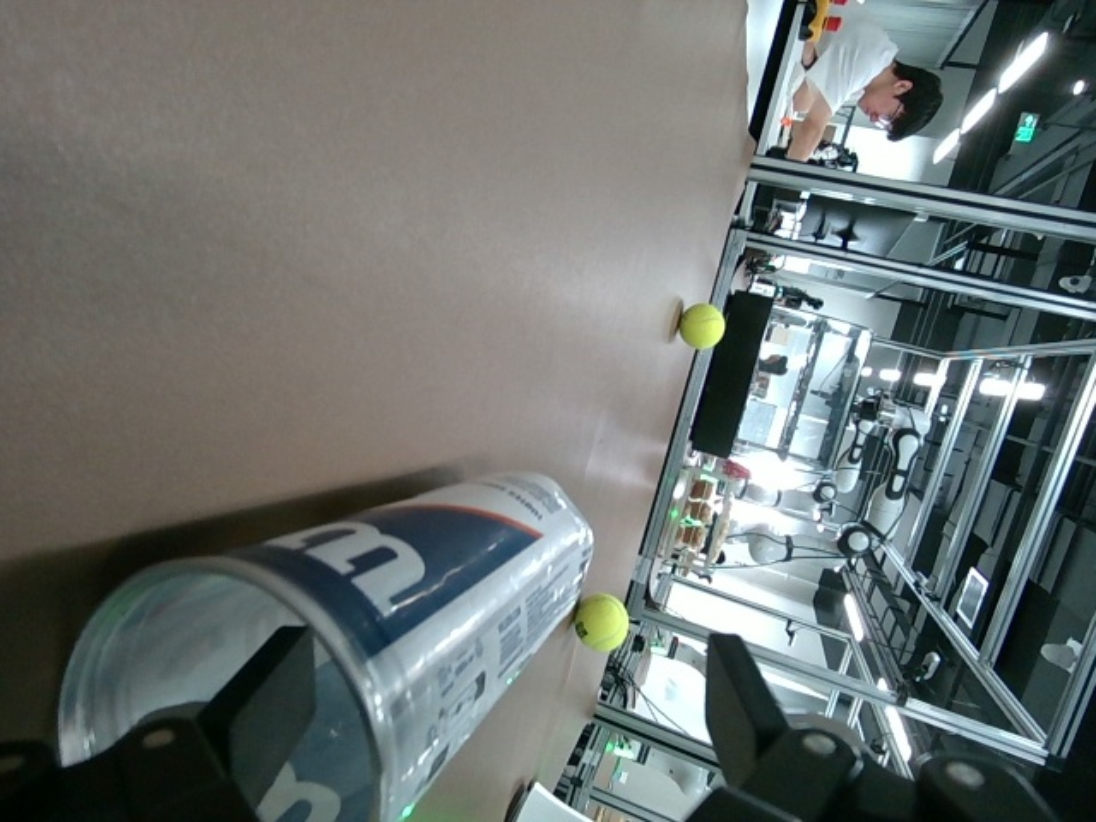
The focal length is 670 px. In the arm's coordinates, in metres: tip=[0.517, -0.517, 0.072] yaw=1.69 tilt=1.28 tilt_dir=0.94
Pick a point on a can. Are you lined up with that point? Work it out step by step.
Can: pixel (428, 598)
Going straight down, the gripper lands at: (444, 643)
Gap right in the picture ≈ 0.008 m, after correcting for the viewing angle (in raw pixels, the point is left of the landing spot)
Gap up in the picture ≈ 0.004 m
Picture right, in the arm's axes = (cos(yaw), sin(yaw)) = (cos(1.69), sin(1.69)) = (-0.119, 0.993)
Picture up, in the arm's axes = (-sin(yaw), cos(yaw)) = (-0.993, -0.119)
Move = gap right * picture right + gap up * picture up = 0.008 * (-0.119, 0.993) + 0.004 * (-0.993, -0.119) = (-0.005, 0.007) m
New position = tip + move = (0.517, -0.517) + (-0.005, 0.007) = (0.512, -0.510) m
Distance to move = sqrt((-0.005)^2 + 0.007^2) = 0.009 m
Lined up (within 0.02 m)? 0.009 < 0.02, so yes
